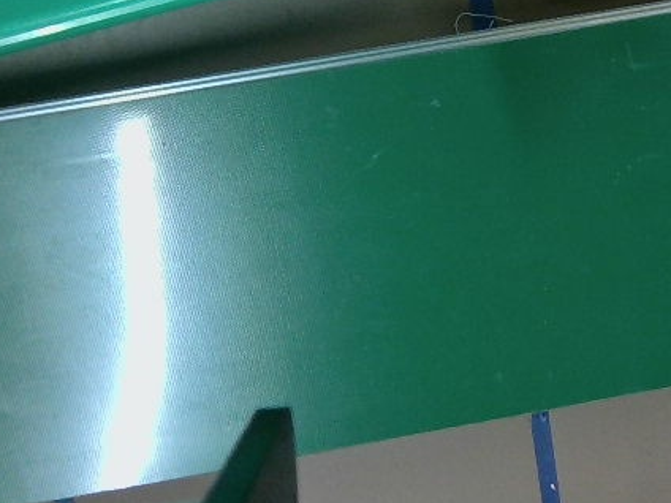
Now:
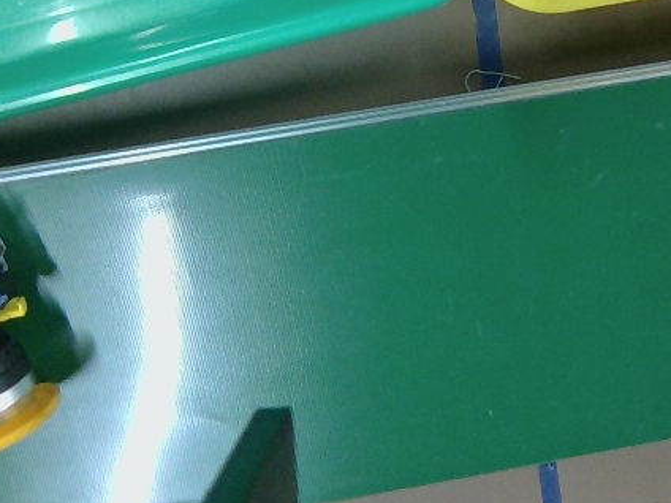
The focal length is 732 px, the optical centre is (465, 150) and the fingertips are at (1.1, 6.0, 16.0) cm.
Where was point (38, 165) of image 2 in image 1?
[9, 109]
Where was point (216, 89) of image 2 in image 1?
[195, 32]
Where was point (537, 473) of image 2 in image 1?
[529, 422]
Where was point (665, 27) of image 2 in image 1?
out of view
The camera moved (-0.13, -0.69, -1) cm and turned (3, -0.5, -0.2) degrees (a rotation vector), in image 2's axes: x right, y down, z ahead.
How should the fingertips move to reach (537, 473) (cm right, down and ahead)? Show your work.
In image 1: (529, 422)
Lens distortion: small
Without the rotation = (529, 422) rotated by (-3, 0.5, 0.2) degrees = (536, 467)
Parallax in y = 467 - 473 = -6 px, too small to triangulate
Depth ≈ 37.9 cm
Right of the camera = (x - centre x) * depth / focal length = (537 - 465) * 37.9 / 732 = 3.7 cm
Down from the camera = (y - centre y) * depth / focal length = (473 - 150) * 37.9 / 732 = 16.7 cm
Offset = (right, down, depth) - fingertips = (3.7, 16.7, 37.9) - (1.1, 6.0, 16.0) = (2.6, 10.7, 21.9) cm
If I closed now, would that point be between the fingertips? no
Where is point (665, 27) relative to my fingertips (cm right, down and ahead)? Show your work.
In image 1: out of view, so can't triangulate
Depth ≈ 32.7 cm
Right of the camera = (x - centre x) * depth / focal length = (665 - 465) * 32.7 / 732 = 8.9 cm
Down from the camera = (y - centre y) * depth / focal length = (27 - 150) * 32.7 / 732 = -5.5 cm
Offset = (right, down, depth) - fingertips = (8.9, -5.5, 32.7) - (1.1, 6.0, 16.0) = (7.8, -11.5, 16.7) cm
If I closed now, would that point be between the fingertips? no
